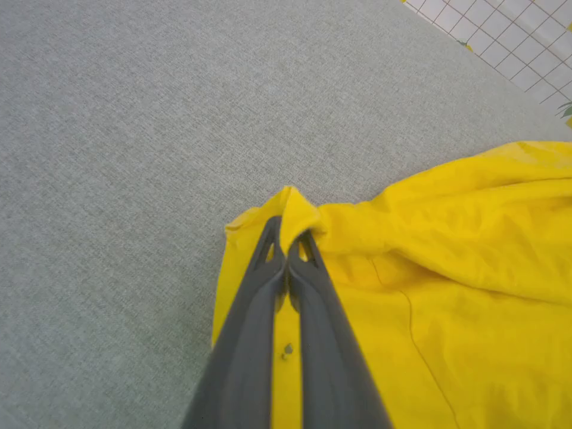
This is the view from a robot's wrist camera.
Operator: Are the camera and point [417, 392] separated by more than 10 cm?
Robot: Yes.
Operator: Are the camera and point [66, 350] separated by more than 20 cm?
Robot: No.
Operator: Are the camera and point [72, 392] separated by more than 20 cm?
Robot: No.
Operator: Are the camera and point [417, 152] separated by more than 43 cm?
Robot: No.
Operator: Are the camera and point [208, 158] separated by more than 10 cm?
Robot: Yes.
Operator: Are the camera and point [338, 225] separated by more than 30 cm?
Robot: No.
